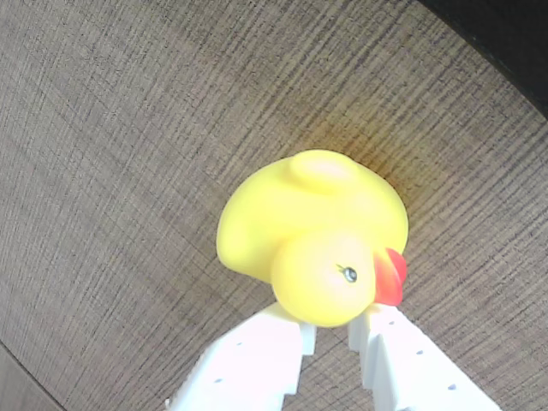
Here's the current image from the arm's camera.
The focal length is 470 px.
Q: Which lies at a shorter distance from the camera: pixel (528,328) or pixel (498,50)?
A: pixel (498,50)
Q: depth from camera for pixel (340,80)
In metres, please.
A: 0.093 meters
Q: Give me the depth of pixel (502,267). In metres, please.
A: 0.098 meters
